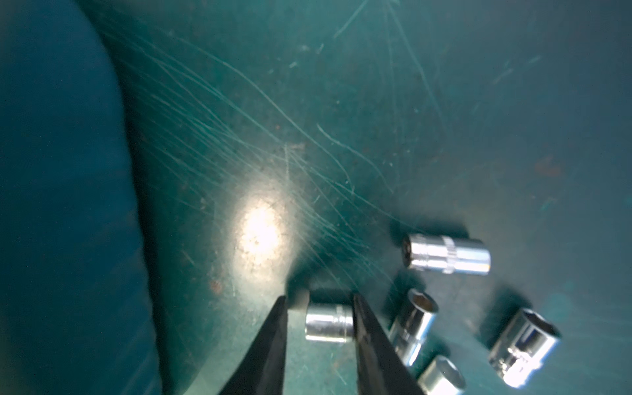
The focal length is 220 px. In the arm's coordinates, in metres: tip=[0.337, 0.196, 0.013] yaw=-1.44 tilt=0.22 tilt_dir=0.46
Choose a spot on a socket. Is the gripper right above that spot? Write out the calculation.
Socket: at (329, 323)
Where the gripper would land: (316, 317)
Error right in the picture ≈ 0.005 m
Error up in the picture ≈ 0.003 m
Picture right, in the arm's axes = (cos(yaw), sin(yaw)) = (cos(-1.44), sin(-1.44)) = (0.130, -0.991)
Picture up, in the arm's axes = (-sin(yaw), cos(yaw)) = (0.991, 0.130)
Move = error right × picture right + error up × picture up = 0.005 × (0.130, -0.991) + 0.003 × (0.991, 0.130) = (0.004, -0.005) m
Target = tip + move = (0.337, 0.196) + (0.004, -0.005) = (0.341, 0.191) m
Distance to move = √(0.004² + (-0.005)²) = 0.006 m
Lined up (within 0.02 m)? 0.006 < 0.02, so yes
